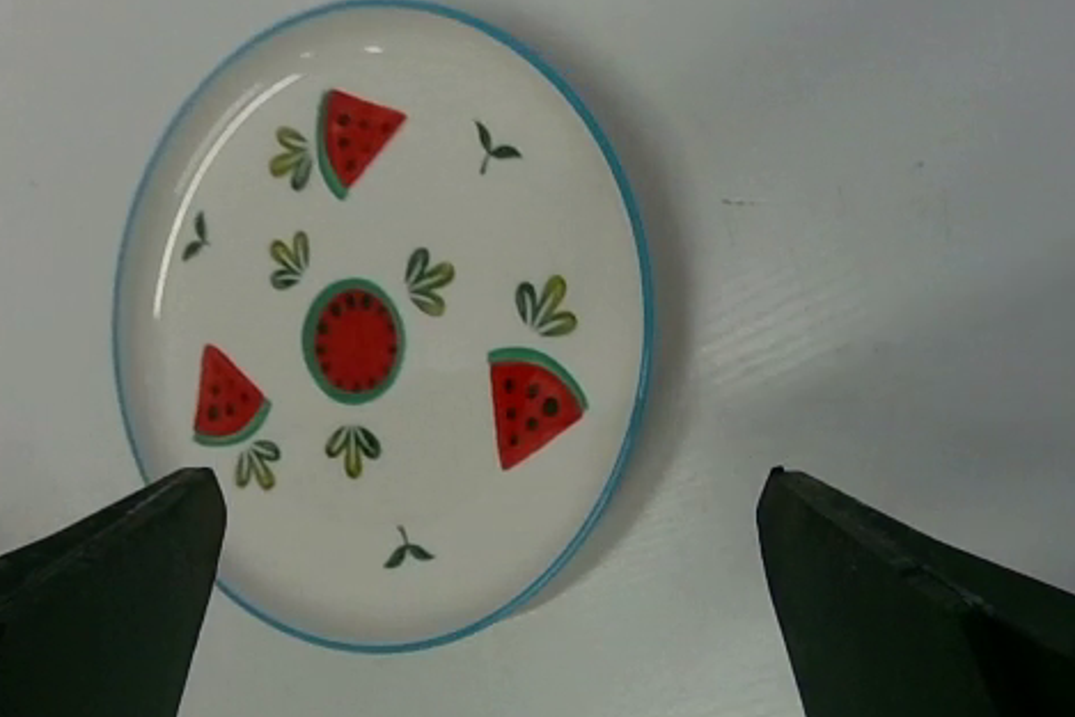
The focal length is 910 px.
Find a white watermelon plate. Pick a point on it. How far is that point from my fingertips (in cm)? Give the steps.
Where the fingertips would meet: at (485, 489), depth ≈ 14.9 cm
White watermelon plate: at (381, 321), depth ≈ 29.3 cm
Forward = object depth − fingertip depth = 29.3 − 14.9 = 14.4 cm
Right of the fingertips ≈ -3.3 cm
Down from the fingertips ≈ -3.4 cm
Straight-line distance = √(forward² + right² + down²) = √(14.4² + (-3.3)² + (-3.4)²) = 15.2 cm
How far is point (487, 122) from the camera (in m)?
0.277
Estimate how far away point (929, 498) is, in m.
0.222
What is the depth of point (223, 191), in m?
0.325
